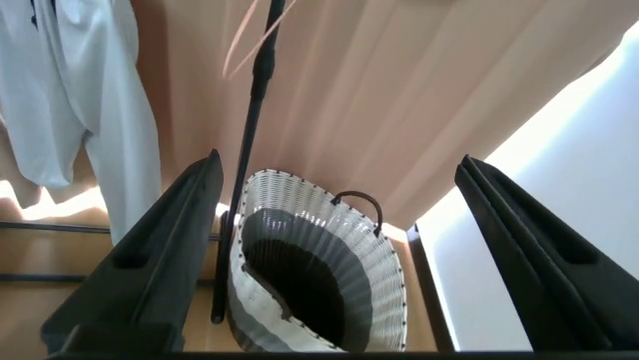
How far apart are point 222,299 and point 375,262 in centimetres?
51.8

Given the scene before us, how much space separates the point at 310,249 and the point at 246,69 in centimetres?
58.0

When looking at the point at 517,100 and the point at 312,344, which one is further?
the point at 517,100

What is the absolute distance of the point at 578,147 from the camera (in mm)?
811

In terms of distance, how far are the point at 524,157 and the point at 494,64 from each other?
0.998ft

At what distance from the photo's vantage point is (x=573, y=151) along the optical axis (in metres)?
0.822

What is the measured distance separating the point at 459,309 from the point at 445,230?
0.279m

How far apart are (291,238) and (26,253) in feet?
2.506

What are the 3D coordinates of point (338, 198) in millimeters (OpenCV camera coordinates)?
(56, 48, 872)

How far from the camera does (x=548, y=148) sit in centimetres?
88.2

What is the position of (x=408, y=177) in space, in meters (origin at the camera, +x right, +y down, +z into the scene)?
(0.332, -0.011, 1.183)

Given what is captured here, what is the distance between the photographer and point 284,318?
62.9 cm

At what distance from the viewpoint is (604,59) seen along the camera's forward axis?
0.791 meters

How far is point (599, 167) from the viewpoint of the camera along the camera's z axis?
2.514 feet

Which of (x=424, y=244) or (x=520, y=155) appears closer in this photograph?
(x=520, y=155)

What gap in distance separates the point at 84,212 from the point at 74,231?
67 millimetres

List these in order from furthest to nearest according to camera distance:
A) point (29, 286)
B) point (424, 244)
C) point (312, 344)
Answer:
point (424, 244) > point (29, 286) > point (312, 344)

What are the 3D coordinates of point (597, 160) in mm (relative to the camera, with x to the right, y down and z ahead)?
(674, -48, 772)

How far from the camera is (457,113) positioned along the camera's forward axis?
3.106ft

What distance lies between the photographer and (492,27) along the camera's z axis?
750mm

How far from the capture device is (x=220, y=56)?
0.749 m

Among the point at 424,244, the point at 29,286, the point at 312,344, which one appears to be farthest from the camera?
the point at 424,244
